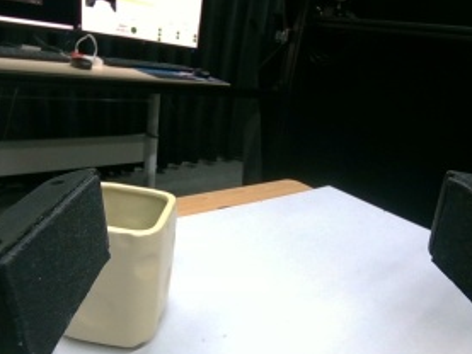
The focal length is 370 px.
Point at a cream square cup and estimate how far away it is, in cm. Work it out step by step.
Pixel: (115, 320)
Opposite edges: (109, 344), (147, 187)
Apparent size = sqrt((147 - 109)^2 + (344 - 187)^2) = 162 px
Physical size ≈ 12.7 cm
Distance = focal length * physical size / apparent size = 370 * 12.7 / 162 = 29.0 cm
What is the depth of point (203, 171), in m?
2.755
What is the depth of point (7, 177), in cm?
185.6
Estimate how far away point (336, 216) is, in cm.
61.8
